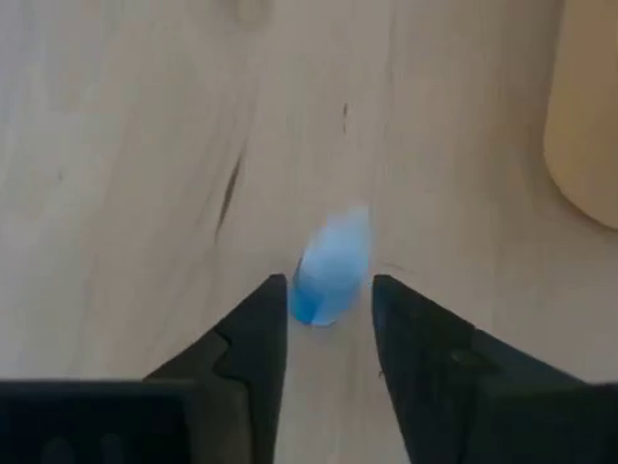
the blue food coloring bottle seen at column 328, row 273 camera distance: 12.2 centimeters
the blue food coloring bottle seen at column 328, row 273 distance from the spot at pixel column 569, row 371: 8.5 centimeters
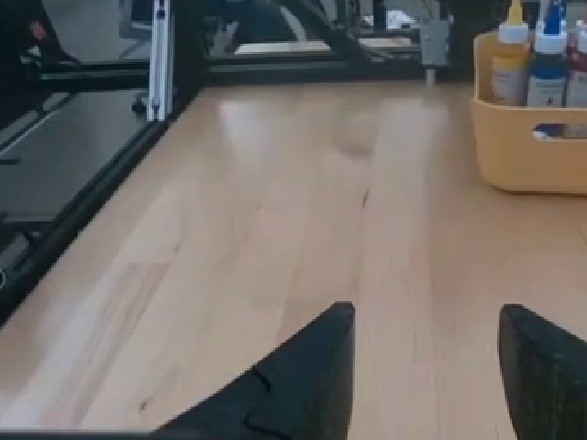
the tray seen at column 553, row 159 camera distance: 38.5 centimeters
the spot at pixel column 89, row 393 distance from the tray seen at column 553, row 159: 34.9 centimeters
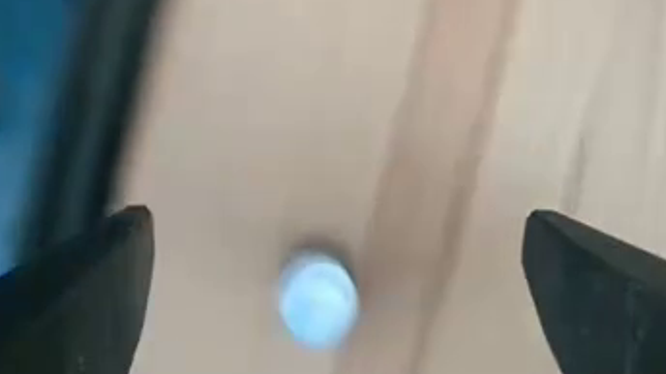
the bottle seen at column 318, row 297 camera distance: 16.3 centimeters
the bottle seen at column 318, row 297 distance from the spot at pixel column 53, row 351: 9.9 centimeters
